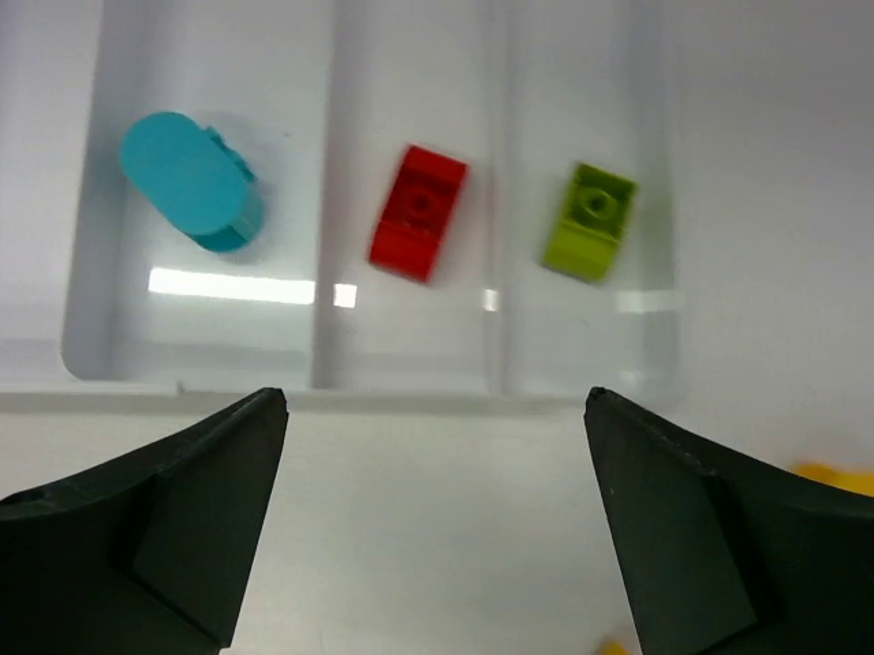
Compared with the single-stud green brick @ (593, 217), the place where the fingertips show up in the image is lower.
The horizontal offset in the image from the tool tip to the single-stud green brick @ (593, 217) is 0.074 metres right.
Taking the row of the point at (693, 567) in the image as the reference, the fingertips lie above it.
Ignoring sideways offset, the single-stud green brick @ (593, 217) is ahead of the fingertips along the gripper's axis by 0.120 metres.
